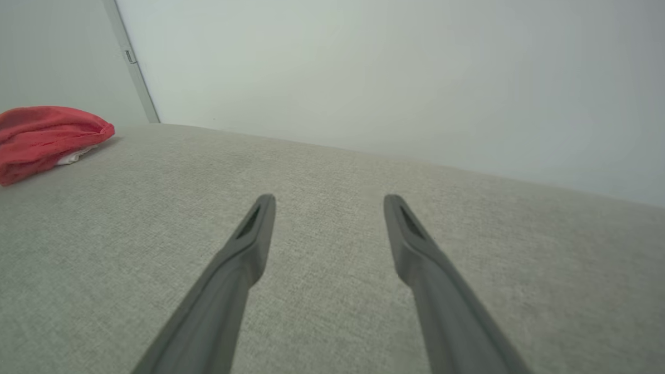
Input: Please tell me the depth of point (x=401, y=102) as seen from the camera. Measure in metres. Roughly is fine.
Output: 0.49 m
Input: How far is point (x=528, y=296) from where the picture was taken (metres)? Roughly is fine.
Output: 0.15 m
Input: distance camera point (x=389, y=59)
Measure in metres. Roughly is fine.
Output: 0.46 m
